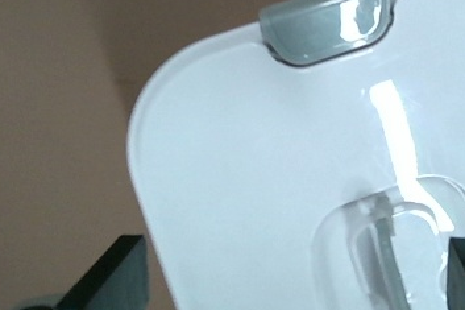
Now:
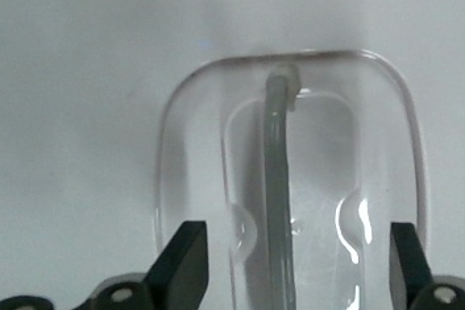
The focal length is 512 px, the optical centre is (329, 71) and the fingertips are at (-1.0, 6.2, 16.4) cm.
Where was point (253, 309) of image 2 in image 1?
out of view
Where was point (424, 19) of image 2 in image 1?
[464, 142]
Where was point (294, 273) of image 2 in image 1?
out of view
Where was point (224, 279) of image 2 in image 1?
out of view
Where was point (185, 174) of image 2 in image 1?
[331, 281]
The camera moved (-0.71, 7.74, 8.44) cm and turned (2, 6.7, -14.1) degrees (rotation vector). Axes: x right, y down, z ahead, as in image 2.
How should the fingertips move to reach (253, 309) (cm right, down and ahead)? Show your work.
In image 1: out of view, so can't triangulate
Depth: about 18.6 cm
Right of the camera = (x - centre x) * depth / focal length = (253 - 329) * 18.6 / 512 = -2.8 cm
Down from the camera = (y - centre y) * depth / focal length = (309 - 71) * 18.6 / 512 = 8.6 cm
From the fingertips = (right, down, depth) - fingertips = (-2.8, 8.6, 18.6) - (-1.0, 6.2, 16.4) = (-1.8, 2.4, 2.2) cm
Between the fingers? no
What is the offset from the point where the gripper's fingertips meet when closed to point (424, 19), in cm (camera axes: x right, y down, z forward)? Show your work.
In image 1: (464, 142)
Lens distortion: small
Without the rotation = (464, 142) rotated by (-2, -6.7, 14.1) degrees = (380, 182)
Shift in y = 182 - 19 = 163 px
Pixels from centre = 182 - 71 = 111 px
Depth = (focal length * move down - pixels from centre * move ahead) / shift = (512 * 7.74 - 111 * 8.44) / 163 = (3962.88 - 936.84) / 163 = 3026.04 / 163 = 18.6 cm
Right of the camera = (x - centre x) * depth / focal length = (424 - 329) * 18.6 / 512 = 3.5 cm
Down from the camera = (y - centre y) * depth / focal length = (19 - 71) * 18.6 / 512 = -1.9 cm
From the fingertips = (right, down, depth) - fingertips = (3.5, -1.9, 18.6) - (-1.0, 6.2, 16.4) = (4.5, -8.1, 2.2) cm
Between the fingers? no
